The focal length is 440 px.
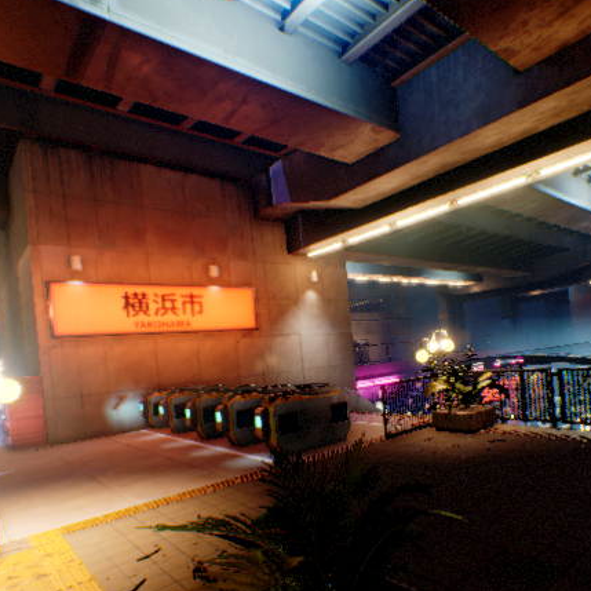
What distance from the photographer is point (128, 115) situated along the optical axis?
45.6ft

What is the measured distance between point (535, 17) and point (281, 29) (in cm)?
504

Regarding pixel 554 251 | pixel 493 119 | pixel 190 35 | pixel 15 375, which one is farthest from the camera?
pixel 554 251

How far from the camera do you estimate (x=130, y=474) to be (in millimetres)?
8438

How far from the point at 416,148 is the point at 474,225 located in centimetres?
1861

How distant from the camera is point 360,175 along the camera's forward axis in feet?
44.5

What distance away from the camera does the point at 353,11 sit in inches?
400

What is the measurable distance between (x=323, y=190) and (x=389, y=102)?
140 inches

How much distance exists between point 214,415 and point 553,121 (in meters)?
10.8

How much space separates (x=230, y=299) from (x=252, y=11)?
9.34 meters

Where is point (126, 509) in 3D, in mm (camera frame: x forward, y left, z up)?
(6288, 2398, -3084)

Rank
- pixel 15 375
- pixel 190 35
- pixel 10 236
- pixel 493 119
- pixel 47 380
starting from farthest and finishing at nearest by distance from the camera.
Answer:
pixel 15 375 → pixel 10 236 → pixel 47 380 → pixel 493 119 → pixel 190 35

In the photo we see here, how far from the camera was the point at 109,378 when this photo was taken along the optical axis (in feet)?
47.2

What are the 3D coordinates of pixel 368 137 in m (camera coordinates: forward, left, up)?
(12.39, -2.05, 4.17)

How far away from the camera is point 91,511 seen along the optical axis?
6.40m

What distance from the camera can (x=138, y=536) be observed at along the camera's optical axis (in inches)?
205

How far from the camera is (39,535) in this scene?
563 centimetres

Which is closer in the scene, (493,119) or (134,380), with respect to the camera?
(493,119)

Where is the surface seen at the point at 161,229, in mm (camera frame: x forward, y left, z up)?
(16240, 4450, 2129)

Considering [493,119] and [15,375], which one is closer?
[493,119]

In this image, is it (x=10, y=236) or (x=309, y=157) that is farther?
(x=10, y=236)

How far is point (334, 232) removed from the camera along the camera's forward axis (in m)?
16.7

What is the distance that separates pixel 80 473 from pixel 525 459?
845 cm
